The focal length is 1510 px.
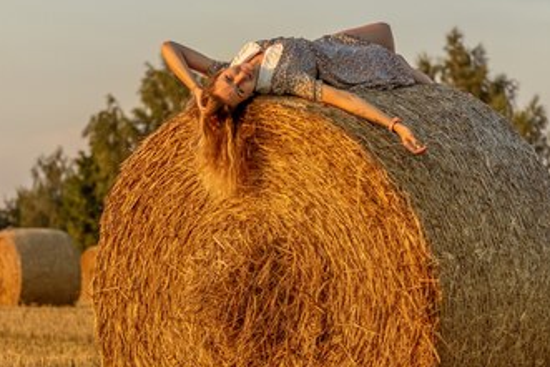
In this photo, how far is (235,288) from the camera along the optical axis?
322 inches

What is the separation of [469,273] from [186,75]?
1871 millimetres

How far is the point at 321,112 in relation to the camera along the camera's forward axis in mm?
7978

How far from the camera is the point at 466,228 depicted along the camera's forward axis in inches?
306

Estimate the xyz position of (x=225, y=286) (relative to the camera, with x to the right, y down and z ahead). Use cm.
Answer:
(-27, 56, 820)

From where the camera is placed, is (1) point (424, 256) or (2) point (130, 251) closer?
(1) point (424, 256)

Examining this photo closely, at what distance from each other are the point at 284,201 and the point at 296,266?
36cm

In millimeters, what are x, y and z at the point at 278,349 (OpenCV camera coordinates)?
(18, 891, 8079)

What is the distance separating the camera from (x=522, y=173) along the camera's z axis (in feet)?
28.2

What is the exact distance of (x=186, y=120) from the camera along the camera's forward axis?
335 inches

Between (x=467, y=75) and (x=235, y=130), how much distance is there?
53947mm

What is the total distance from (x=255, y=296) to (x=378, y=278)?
0.75 meters

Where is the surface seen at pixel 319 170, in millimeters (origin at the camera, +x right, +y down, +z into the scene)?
(236, -70, 7976)

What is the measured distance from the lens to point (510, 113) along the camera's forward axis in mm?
58894

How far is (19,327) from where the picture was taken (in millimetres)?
17181

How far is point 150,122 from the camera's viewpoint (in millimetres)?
66645

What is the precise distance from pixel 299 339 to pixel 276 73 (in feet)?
4.69

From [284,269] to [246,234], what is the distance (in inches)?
12.8

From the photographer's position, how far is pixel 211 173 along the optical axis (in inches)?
330

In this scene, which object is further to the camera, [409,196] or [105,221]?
[105,221]
